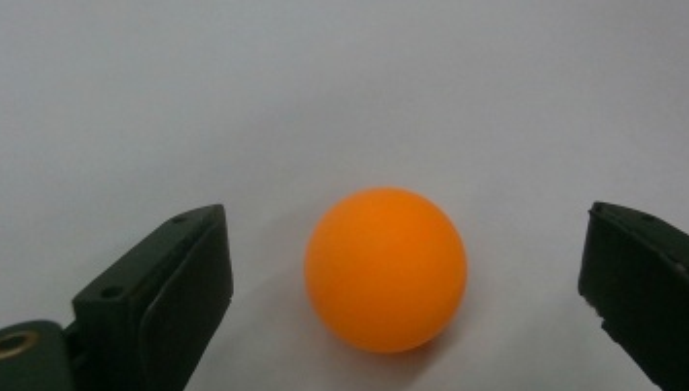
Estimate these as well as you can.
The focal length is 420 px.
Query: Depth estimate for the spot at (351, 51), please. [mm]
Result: 186 millimetres
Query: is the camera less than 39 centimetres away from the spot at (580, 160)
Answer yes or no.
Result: yes
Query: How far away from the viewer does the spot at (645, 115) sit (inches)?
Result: 7.1 inches
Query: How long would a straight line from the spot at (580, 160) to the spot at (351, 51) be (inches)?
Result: 4.2 inches
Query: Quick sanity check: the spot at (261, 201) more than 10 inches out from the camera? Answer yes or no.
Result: no
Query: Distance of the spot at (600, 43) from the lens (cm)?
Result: 21.0 centimetres
